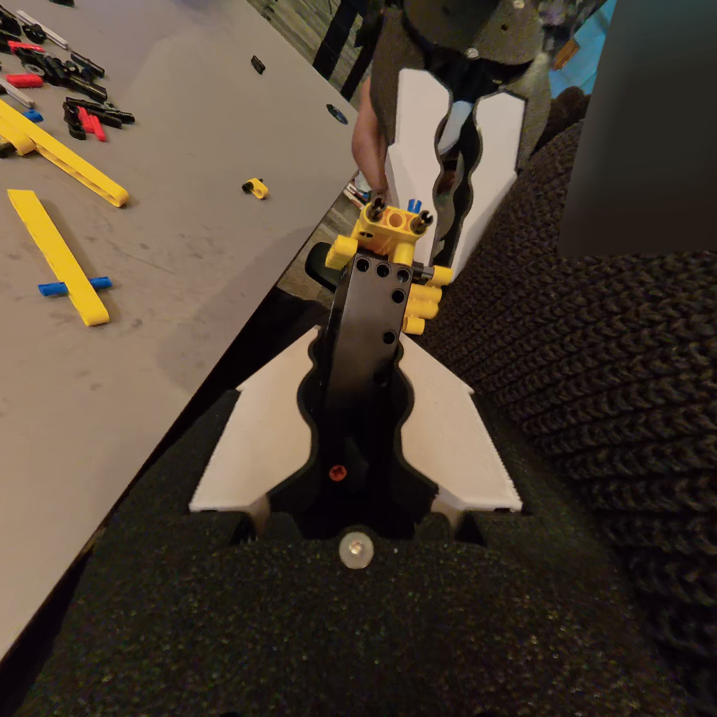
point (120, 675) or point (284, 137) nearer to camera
I'd say point (120, 675).
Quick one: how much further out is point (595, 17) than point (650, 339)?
4.025 m.
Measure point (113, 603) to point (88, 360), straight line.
Straight line: 0.115 m.
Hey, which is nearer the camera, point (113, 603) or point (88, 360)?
It looks like point (113, 603) is nearer.
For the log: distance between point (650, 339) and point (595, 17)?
6.923 m
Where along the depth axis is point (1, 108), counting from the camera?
I'd say 0.142 m.
